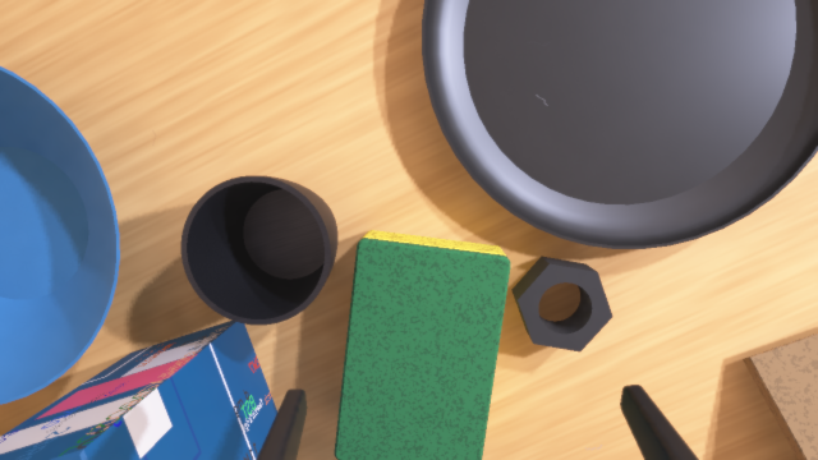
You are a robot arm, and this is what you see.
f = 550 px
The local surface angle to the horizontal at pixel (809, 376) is 28 degrees.
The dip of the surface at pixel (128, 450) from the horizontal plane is 90 degrees.
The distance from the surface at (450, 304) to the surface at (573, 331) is 5.1 centimetres.
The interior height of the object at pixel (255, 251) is 4.2 centimetres.
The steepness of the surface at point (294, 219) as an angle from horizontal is 0 degrees.
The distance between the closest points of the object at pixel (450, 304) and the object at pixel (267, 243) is 0.7 centimetres.
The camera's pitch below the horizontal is 82 degrees.
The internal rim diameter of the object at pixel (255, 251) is 4.7 centimetres.
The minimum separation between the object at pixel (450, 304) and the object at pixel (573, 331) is 0.6 centimetres.
